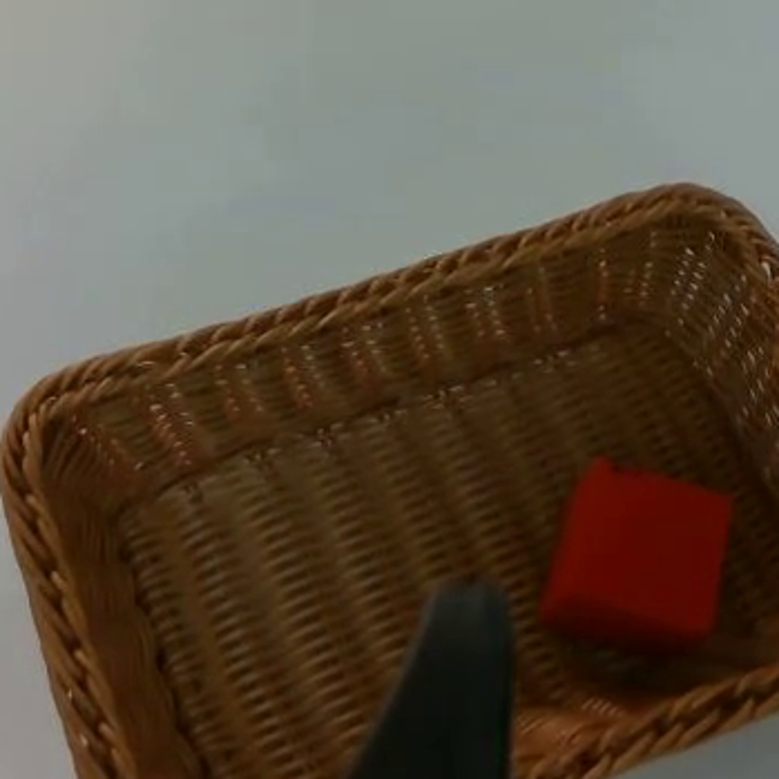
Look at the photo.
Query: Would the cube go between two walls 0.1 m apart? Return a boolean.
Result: true
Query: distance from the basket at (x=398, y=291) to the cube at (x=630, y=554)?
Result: about 0.123 m
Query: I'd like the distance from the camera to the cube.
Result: about 0.451 m
